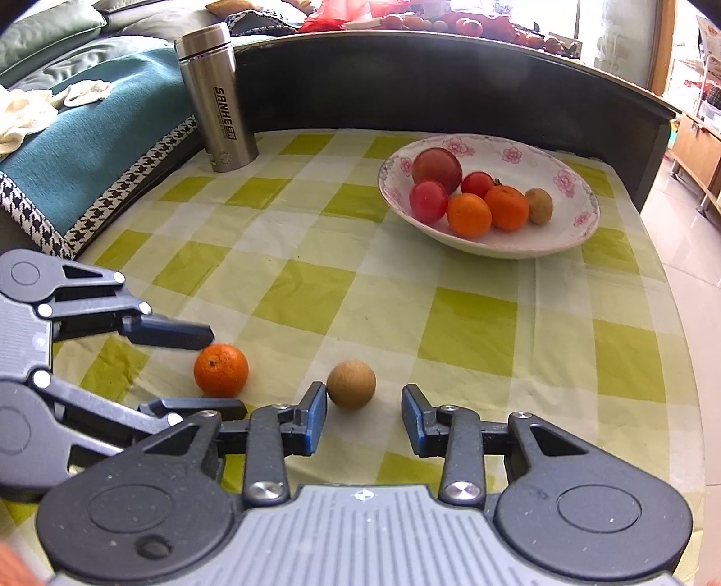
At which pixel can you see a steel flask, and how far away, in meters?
(219, 97), 0.294 meters

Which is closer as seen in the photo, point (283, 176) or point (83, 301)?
point (83, 301)

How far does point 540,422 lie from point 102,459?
0.15m

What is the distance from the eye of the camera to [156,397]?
0.596ft

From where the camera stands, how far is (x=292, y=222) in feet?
0.92

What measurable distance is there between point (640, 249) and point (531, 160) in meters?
0.14

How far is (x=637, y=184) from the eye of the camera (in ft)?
1.00

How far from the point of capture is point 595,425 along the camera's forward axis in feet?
0.47

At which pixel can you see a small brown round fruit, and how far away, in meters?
(350,384), 0.144 meters

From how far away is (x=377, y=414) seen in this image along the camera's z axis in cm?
16.9

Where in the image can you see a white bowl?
[563, 235]

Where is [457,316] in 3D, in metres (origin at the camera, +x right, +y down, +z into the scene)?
(0.059, 0.002, 0.204)

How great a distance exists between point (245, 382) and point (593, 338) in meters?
0.22

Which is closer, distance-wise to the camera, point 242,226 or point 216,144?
point 242,226

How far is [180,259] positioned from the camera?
0.27 metres

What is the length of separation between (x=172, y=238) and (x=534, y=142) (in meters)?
0.42

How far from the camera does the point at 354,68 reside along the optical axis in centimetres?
32.6

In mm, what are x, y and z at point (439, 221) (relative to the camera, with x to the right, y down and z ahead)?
(59, -70, 247)

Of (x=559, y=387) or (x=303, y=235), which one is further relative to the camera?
(x=303, y=235)

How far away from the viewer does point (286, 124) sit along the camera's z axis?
1.376 feet
